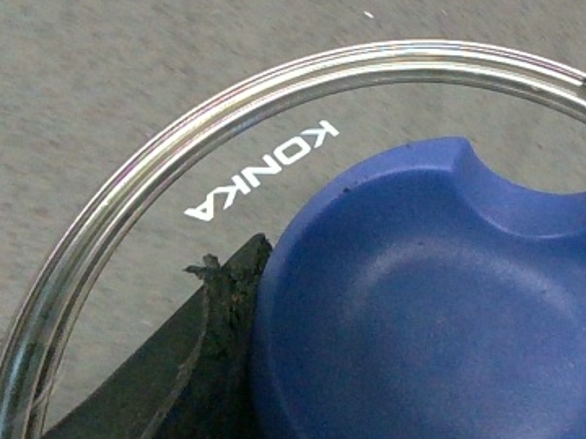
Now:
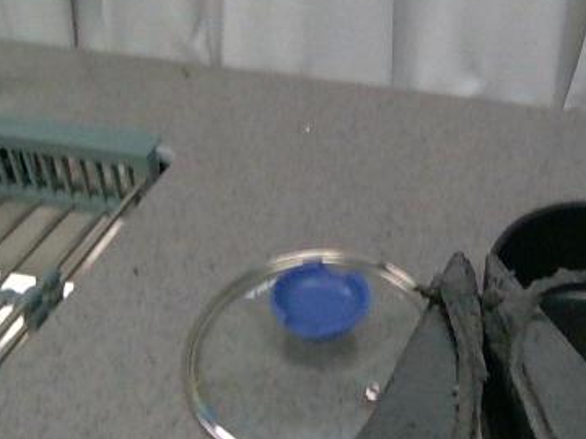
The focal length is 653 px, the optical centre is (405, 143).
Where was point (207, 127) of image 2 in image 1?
out of view
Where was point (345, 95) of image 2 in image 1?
out of view
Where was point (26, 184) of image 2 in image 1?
out of view
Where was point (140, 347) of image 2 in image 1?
out of view
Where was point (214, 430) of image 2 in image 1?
out of view
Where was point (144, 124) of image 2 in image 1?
out of view
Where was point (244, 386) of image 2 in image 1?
out of view
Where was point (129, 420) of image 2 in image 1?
out of view
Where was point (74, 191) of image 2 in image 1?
out of view
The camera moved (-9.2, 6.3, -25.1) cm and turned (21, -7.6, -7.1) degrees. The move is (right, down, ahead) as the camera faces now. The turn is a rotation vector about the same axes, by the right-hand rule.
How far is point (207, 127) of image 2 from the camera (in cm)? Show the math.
In image 1: out of view, so can't triangulate
Estimated depth ≈ 65.0 cm
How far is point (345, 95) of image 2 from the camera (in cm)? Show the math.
In image 1: out of view, so can't triangulate
Estimated depth ≈ 71.8 cm
